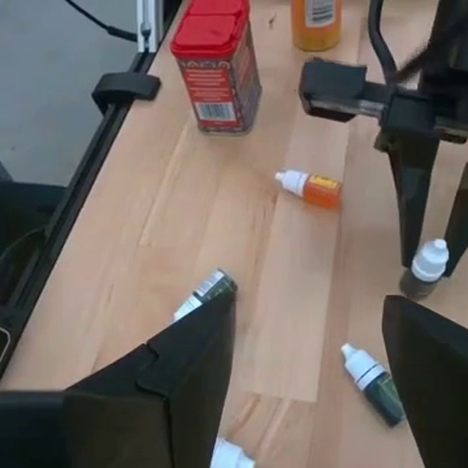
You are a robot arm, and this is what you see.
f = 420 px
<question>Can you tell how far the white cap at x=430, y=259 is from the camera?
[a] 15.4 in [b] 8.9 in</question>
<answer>[b]</answer>
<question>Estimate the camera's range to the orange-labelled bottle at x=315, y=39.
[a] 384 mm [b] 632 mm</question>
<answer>[a]</answer>
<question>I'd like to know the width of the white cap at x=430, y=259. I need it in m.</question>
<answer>0.018 m</answer>
